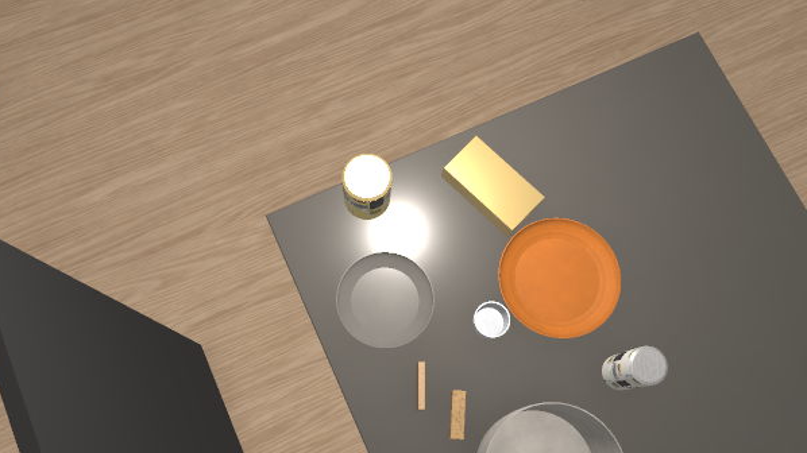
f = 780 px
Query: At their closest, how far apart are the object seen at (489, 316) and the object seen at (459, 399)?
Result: 85 millimeters.
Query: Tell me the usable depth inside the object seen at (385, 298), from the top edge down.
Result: 18 millimeters.
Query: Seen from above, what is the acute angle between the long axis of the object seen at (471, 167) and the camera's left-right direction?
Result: 44 deg.
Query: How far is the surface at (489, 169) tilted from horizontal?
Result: 0 deg.
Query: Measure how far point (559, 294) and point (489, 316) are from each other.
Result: 115 millimeters.
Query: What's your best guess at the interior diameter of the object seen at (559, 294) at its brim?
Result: 185 millimeters.
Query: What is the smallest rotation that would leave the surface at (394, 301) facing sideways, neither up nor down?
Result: 90 deg.
